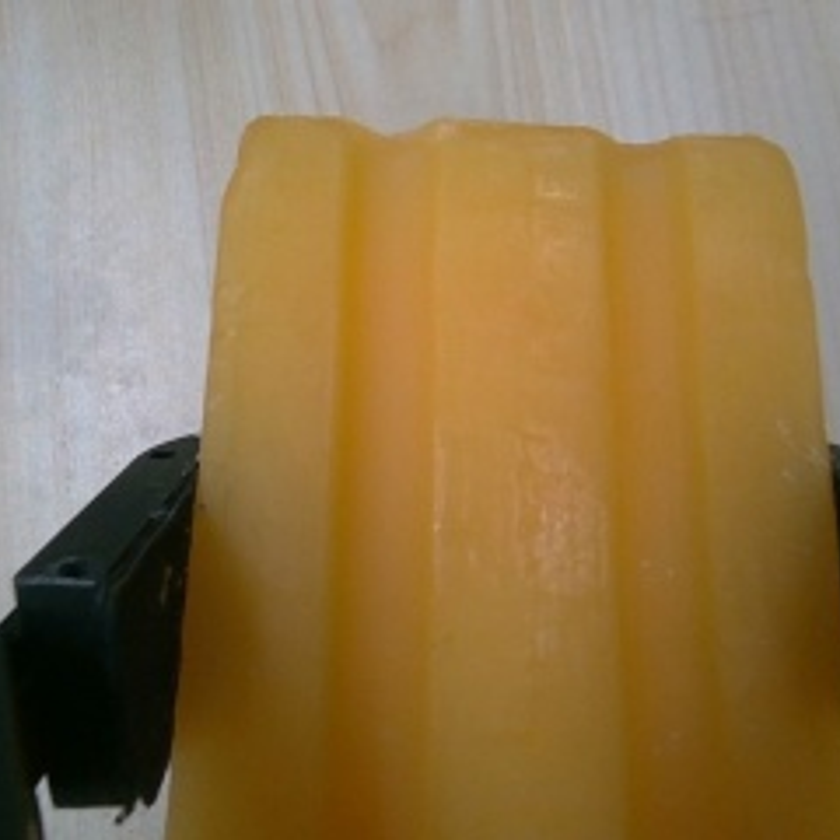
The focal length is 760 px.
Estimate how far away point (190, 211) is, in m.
0.18
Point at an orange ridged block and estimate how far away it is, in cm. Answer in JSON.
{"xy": [516, 617], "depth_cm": 7.3}
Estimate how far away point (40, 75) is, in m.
0.19
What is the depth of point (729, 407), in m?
0.08
